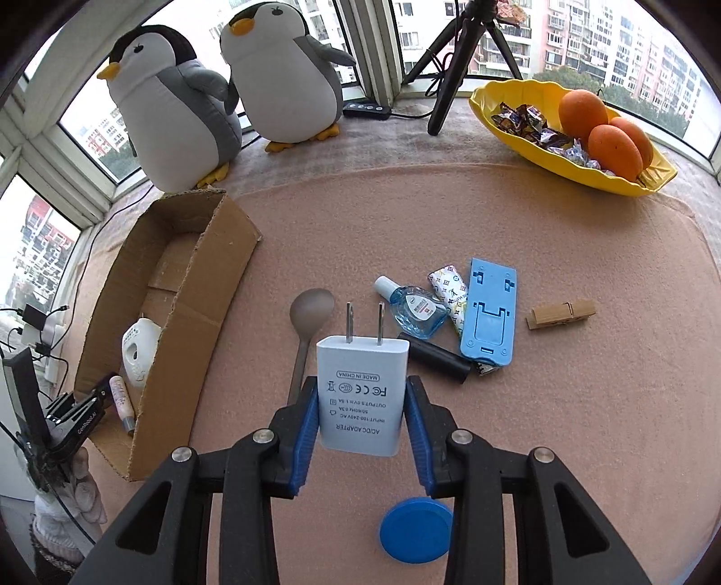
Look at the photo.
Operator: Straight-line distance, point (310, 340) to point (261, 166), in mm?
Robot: 261 millimeters
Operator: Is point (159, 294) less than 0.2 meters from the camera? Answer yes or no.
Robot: No
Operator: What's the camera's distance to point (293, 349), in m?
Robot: 0.209 meters
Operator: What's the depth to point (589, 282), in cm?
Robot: 17.6 centimeters
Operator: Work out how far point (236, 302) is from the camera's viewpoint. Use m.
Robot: 0.237 meters
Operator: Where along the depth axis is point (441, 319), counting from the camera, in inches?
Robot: 7.1 inches
